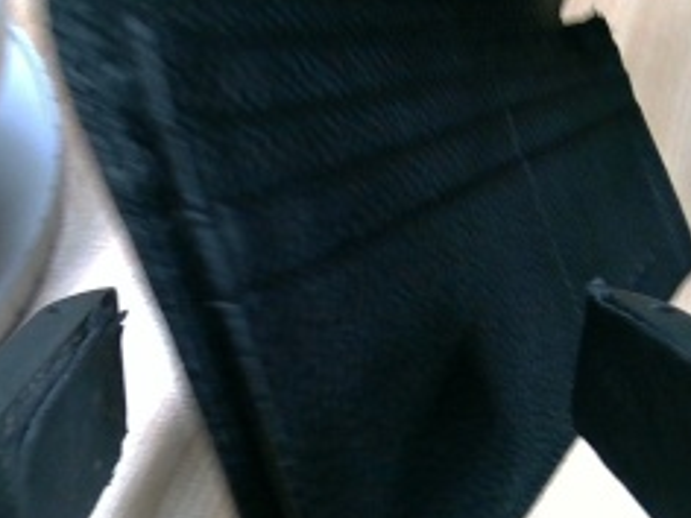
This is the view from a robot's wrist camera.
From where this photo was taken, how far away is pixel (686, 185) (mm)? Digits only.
245
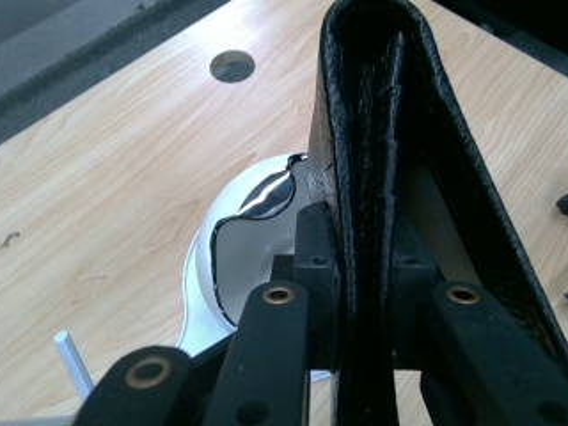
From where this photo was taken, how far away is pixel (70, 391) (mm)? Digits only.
289
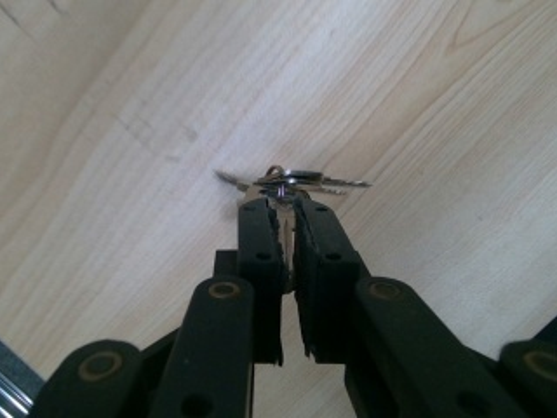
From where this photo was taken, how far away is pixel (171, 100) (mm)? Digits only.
188
